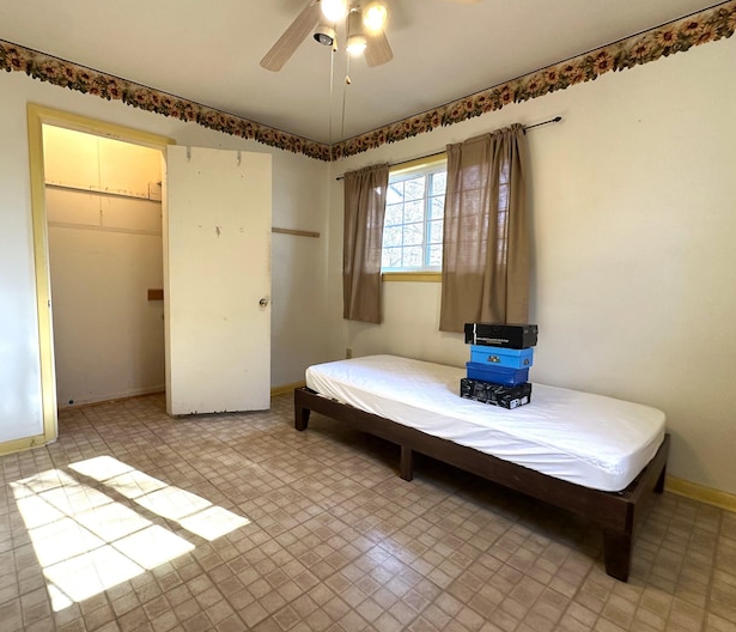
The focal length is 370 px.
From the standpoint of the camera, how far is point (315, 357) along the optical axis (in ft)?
13.6

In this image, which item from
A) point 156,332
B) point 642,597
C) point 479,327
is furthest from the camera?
point 156,332

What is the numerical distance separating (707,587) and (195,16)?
3504 millimetres

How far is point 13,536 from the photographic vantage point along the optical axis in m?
1.61

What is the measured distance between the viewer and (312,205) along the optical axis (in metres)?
3.98

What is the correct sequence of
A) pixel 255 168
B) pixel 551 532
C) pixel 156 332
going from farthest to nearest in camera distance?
1. pixel 156 332
2. pixel 255 168
3. pixel 551 532

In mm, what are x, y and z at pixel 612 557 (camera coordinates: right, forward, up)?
(954, 1461, -942)

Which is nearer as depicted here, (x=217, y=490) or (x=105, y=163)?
(x=217, y=490)

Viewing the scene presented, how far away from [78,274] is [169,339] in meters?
1.16

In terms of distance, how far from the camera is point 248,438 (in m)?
2.69

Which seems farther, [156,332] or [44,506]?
[156,332]

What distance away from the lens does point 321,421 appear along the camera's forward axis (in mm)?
3068

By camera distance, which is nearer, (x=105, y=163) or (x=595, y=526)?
(x=595, y=526)

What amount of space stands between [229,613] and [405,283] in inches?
103

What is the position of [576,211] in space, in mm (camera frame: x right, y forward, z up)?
(1328, 2395, 668)

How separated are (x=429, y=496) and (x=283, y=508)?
2.53 ft

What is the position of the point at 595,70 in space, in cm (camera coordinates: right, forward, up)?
(138, 228, 149)

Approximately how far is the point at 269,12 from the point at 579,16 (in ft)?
5.35

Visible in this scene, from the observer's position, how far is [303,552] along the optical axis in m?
1.56

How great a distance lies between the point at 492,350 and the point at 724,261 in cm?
125

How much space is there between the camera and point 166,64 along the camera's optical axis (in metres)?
2.49

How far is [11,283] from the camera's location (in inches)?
93.6

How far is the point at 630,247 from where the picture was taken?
86.7 inches
